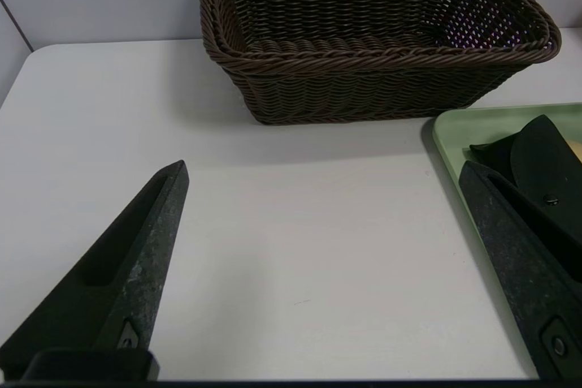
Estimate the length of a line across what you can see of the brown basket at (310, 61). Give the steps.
Actual size ~ 27.6 cm
Opposite edges: (207, 52), (557, 52)
Size in pixels = 557 - 207 = 350 px
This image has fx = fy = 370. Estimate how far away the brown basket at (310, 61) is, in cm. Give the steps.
Distance from the camera = focal length * actual size / size in pixels = 370 * 27.6 / 350 = 29.2 cm
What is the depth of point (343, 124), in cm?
36.9
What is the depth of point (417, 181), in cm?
32.9
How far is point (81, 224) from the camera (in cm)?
29.4
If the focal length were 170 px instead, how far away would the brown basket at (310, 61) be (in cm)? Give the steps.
Distance from the camera = focal length * actual size / size in pixels = 170 * 27.6 / 350 = 13.4 cm
